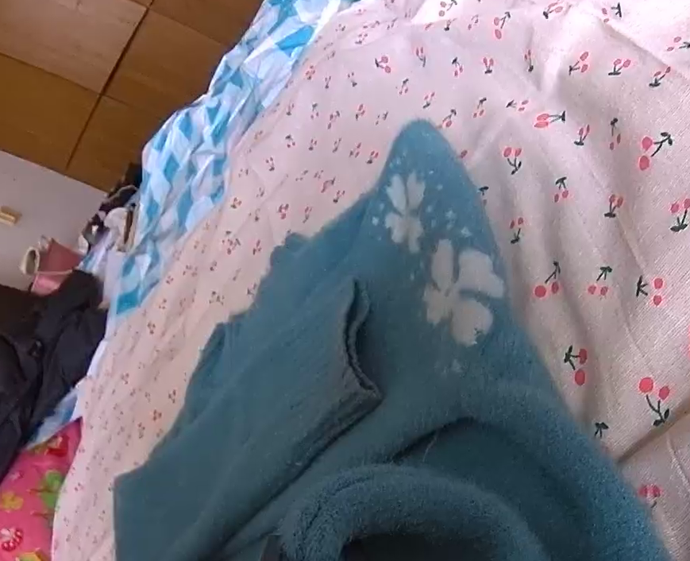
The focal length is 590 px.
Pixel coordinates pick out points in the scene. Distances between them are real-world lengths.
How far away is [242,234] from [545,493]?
416 mm

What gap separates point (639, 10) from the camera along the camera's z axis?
22.6 cm

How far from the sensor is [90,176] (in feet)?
7.854

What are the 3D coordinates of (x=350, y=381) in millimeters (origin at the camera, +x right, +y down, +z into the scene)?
(3, 47, 274)

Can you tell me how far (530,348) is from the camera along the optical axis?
0.218 meters

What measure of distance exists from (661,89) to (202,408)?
0.380 m

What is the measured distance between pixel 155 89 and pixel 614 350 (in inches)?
91.74

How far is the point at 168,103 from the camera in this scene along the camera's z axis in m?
2.270

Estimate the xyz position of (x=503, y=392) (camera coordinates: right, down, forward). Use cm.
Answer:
(5.7, 3.9, 20.5)

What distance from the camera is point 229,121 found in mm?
904

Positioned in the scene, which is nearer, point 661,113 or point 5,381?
point 661,113

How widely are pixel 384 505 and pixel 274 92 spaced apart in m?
0.628

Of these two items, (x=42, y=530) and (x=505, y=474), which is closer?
(x=505, y=474)

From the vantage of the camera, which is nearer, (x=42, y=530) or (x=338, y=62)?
(x=338, y=62)

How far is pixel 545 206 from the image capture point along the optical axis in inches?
10.25

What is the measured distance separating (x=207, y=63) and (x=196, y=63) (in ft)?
0.141

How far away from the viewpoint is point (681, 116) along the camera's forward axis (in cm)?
19.0

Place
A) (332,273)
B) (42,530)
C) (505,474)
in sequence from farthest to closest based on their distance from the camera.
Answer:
(42,530)
(332,273)
(505,474)

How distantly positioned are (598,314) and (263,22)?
101.5 centimetres

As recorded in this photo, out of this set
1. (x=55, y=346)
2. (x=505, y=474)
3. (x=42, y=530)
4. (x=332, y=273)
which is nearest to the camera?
(x=505, y=474)

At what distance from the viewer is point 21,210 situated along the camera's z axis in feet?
6.701

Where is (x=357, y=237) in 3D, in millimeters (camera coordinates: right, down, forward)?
(7, -25, 348)

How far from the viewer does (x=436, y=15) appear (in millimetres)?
432
